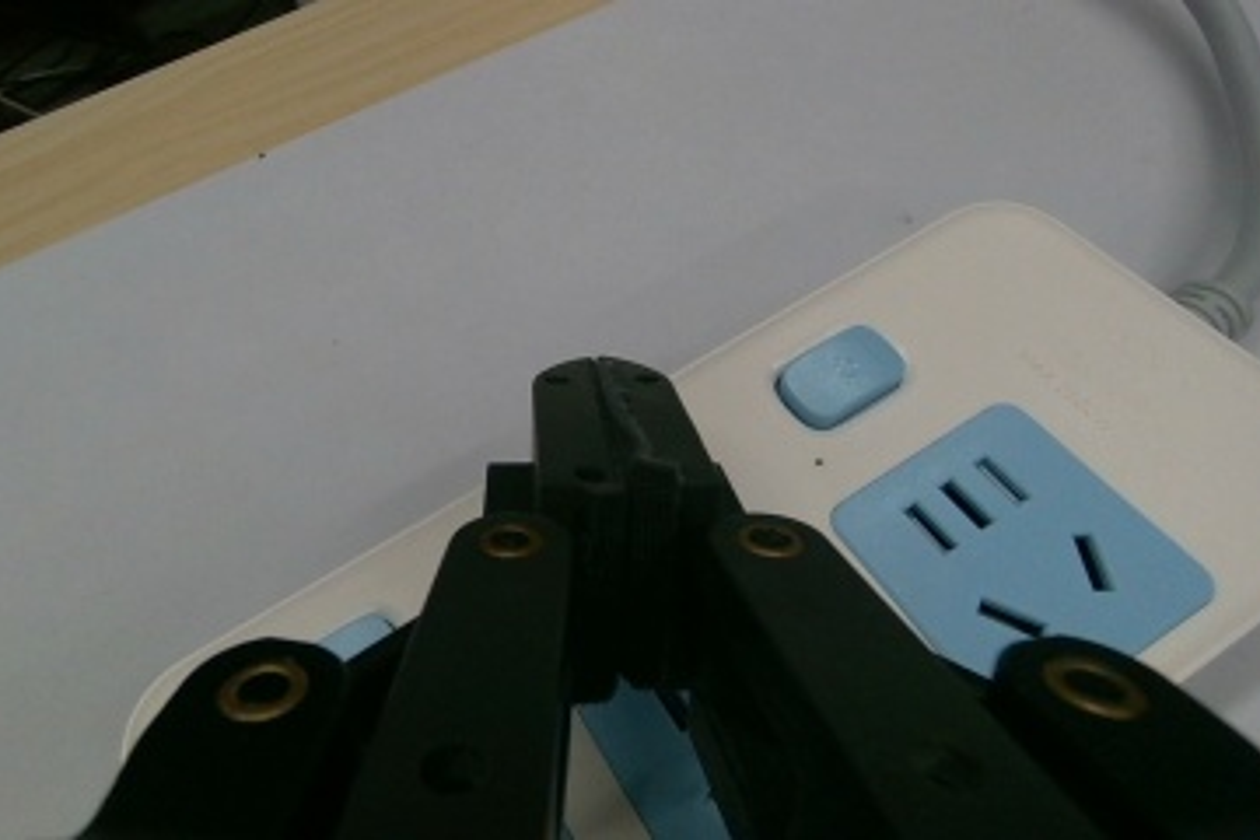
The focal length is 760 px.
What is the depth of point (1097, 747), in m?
0.054
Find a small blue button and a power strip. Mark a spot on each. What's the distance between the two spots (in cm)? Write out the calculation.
Small blue button: at (841, 372), depth ~ 11.5 cm
Power strip: at (1009, 316), depth ~ 11.7 cm
Offset across the image ~ 2.9 cm
Depth offset = 11.7 - 11.5 = 0.2 cm
Straight-line distance = sqrt(offset across the image**2 + depth offset**2) = sqrt(2.9**2 + 0.2**2) = 2.9 cm
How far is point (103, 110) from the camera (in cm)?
27.1
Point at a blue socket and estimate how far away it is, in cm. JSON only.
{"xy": [1020, 568], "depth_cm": 9.8}
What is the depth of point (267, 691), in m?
0.060
